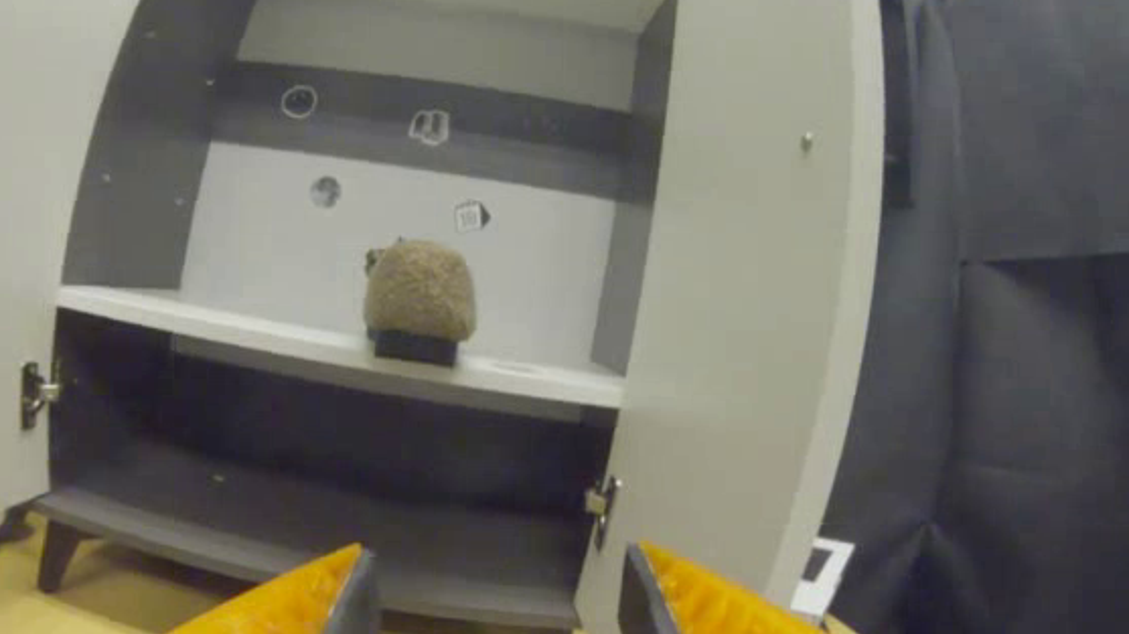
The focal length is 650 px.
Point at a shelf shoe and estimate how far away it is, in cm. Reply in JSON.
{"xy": [418, 292], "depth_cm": 39.9}
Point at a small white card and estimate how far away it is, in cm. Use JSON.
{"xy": [817, 576], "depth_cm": 60.3}
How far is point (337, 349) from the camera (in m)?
0.424
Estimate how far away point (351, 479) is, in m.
0.637
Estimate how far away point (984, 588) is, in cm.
84.8
